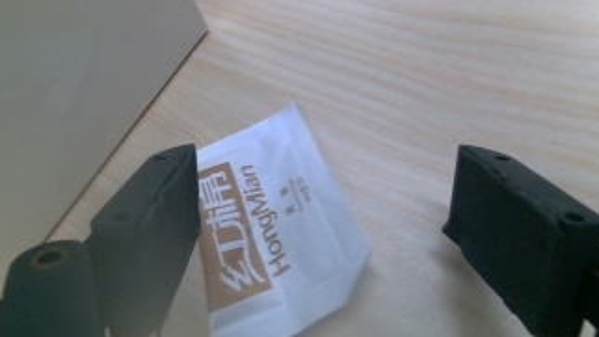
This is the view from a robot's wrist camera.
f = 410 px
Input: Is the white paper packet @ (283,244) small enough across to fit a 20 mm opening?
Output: no
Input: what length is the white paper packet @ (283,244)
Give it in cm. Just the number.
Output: 6.7
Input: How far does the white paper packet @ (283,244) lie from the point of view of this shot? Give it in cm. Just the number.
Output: 12.4
